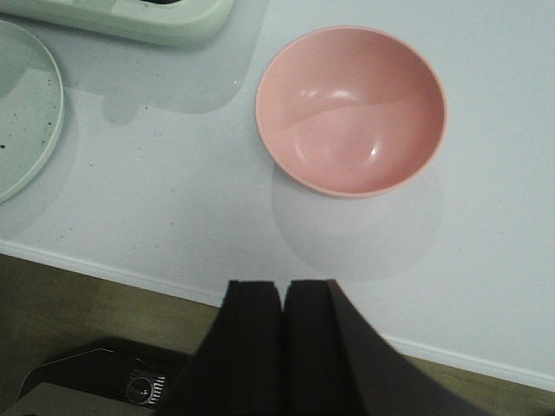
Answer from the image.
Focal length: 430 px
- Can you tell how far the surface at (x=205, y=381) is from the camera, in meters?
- around 0.074 meters
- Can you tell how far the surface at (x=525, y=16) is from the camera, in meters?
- around 0.390 meters
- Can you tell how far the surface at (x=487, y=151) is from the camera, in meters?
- around 0.351 meters
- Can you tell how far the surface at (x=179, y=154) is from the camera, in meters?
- around 0.355 meters
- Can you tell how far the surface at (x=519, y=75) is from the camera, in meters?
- around 0.372 meters
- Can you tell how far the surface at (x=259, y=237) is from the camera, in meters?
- around 0.334 meters
